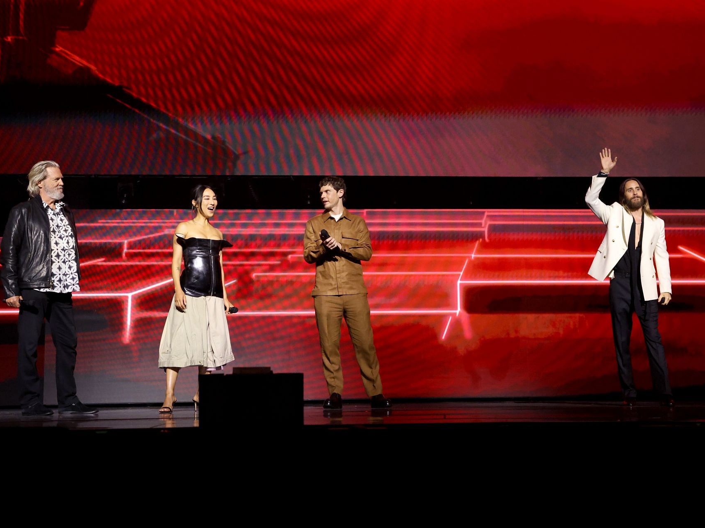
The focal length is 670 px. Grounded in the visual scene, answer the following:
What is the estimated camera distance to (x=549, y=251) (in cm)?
620

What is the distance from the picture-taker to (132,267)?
19.8ft

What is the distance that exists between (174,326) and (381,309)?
220 centimetres

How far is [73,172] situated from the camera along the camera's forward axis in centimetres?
543

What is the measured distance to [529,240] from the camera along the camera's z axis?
619 centimetres

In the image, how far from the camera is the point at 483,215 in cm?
616

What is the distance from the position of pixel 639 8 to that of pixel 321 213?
10.5 feet

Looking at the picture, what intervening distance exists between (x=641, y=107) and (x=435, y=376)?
2909 mm

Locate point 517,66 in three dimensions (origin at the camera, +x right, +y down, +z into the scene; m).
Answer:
(1.39, -1.67, 5.66)

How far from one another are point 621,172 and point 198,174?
3.52 metres

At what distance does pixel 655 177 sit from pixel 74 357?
15.5 feet

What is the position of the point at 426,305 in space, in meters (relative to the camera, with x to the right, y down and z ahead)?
(0.68, 0.38, 6.15)

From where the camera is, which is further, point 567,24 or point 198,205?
point 567,24

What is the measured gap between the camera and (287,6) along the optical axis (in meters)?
5.59

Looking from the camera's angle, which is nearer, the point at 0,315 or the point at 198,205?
the point at 198,205

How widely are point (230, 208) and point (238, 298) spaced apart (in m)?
0.86

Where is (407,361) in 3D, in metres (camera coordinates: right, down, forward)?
(0.50, 0.88, 6.10)

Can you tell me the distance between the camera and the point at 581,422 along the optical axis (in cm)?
319

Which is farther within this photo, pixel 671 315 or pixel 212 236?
pixel 671 315

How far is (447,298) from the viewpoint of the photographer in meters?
6.17

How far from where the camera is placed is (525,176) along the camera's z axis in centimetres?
560
